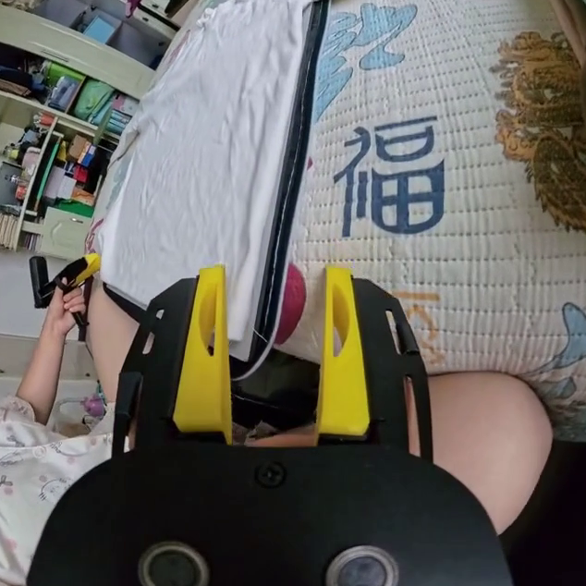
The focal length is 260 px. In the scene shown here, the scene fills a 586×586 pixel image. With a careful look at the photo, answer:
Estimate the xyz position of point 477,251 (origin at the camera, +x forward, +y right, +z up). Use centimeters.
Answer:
(13.0, 10.7, 2.2)

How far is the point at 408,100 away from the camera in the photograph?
155mm

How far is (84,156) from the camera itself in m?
1.768

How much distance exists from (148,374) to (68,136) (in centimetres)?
302.0

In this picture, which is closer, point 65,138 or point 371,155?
point 371,155

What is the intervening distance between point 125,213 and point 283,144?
0.457m

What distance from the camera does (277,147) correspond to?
0.673 ft

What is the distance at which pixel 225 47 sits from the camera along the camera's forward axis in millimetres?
315

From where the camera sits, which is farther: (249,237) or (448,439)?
(249,237)

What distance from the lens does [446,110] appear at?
0.452 ft

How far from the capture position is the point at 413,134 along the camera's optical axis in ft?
0.501

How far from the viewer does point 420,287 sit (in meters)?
0.153

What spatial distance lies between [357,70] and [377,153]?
102 mm

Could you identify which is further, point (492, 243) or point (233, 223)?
point (233, 223)

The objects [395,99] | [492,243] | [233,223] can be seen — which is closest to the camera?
[492,243]

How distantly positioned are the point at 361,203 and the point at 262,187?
0.085 m

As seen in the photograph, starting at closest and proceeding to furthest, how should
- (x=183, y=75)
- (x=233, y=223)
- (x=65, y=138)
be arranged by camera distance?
(x=233, y=223), (x=183, y=75), (x=65, y=138)

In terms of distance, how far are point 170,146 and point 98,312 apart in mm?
411

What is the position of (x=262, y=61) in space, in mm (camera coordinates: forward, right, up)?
(240, -33, 280)

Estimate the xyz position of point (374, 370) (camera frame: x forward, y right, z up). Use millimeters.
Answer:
(76, 25, -23)

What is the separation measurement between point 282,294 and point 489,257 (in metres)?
0.146

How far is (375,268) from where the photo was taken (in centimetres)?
16.9

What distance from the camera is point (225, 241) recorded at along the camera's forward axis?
0.768ft
